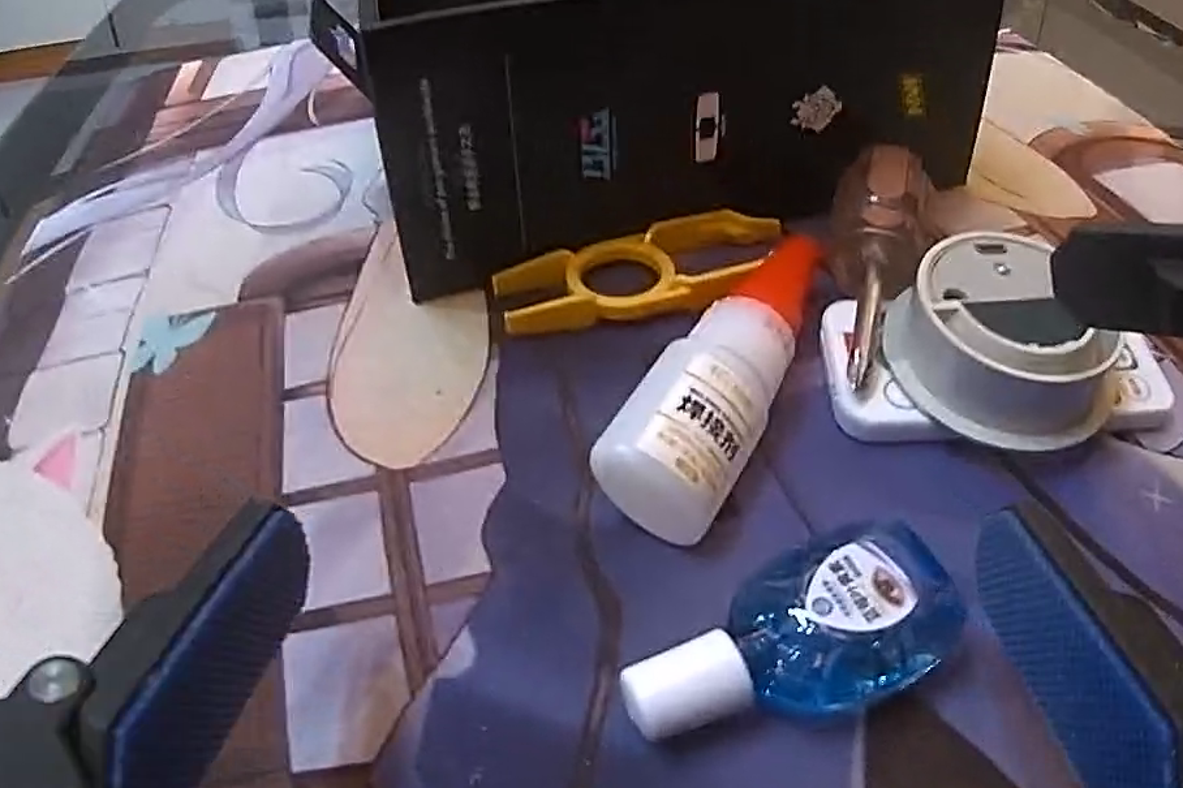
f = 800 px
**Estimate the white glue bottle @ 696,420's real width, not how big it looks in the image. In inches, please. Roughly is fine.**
about 1 in

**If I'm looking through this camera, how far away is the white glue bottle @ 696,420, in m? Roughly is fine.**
about 0.14 m

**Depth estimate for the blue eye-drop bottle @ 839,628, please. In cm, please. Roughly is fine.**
about 11 cm

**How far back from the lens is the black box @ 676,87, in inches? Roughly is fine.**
about 7 in

